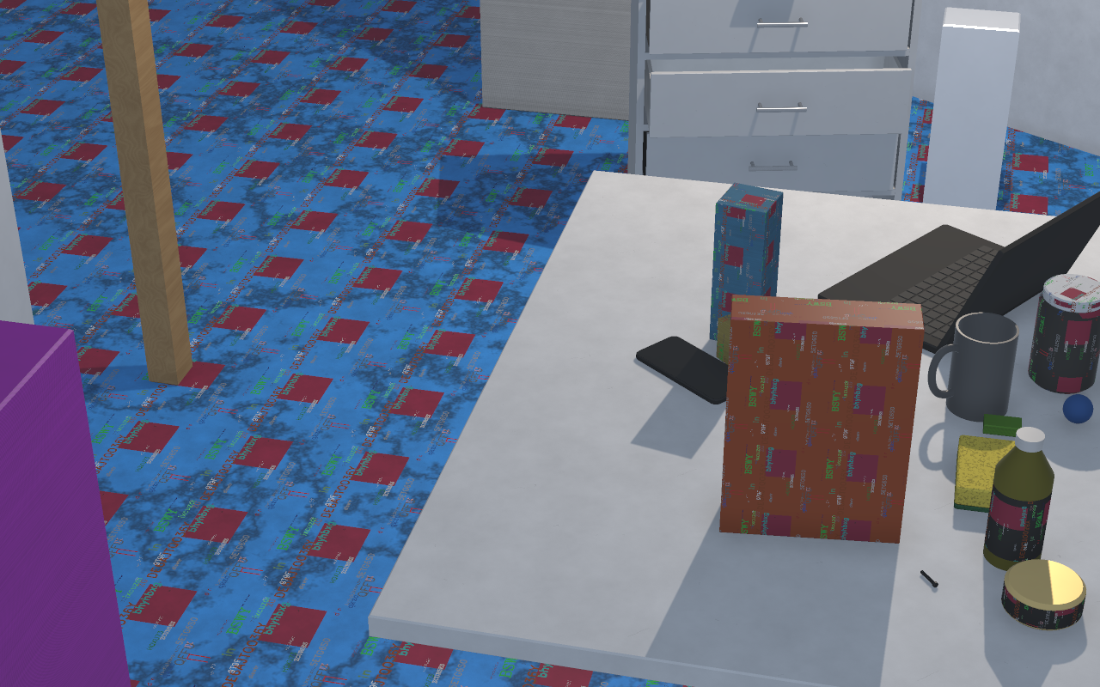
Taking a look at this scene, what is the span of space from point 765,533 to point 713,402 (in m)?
0.275

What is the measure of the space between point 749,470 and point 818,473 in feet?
0.248

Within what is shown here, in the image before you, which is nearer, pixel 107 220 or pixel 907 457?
pixel 907 457

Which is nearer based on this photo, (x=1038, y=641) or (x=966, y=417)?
(x=1038, y=641)

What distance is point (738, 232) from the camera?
2338 millimetres

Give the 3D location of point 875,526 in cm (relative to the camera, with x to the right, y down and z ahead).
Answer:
(36.4, 20.5, 204.3)

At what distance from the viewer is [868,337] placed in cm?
191.9

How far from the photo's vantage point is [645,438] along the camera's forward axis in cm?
223.5

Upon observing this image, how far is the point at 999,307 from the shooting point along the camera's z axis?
8.004 ft

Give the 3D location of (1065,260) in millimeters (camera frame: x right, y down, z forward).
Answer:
(709, -114, 2511)

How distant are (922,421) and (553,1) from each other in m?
2.714

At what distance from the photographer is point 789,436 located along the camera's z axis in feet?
6.542

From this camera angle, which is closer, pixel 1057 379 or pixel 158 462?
pixel 1057 379

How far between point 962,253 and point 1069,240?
7.96 inches

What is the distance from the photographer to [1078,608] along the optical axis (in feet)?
6.286

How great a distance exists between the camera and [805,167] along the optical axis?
4061mm

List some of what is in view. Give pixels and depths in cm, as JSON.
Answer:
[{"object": "laptop", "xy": [962, 263], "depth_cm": 258.9}]

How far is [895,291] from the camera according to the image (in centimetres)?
252.2
